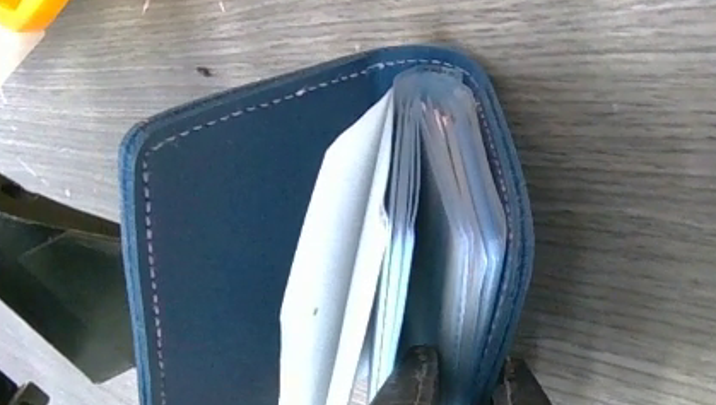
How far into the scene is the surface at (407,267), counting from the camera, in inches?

5.3 inches

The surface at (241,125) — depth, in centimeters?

14.4 centimeters

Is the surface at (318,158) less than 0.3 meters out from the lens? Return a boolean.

True

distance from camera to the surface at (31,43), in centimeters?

28.9 centimeters

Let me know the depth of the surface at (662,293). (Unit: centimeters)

14.6 centimeters

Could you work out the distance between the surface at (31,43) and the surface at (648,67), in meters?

0.229 meters

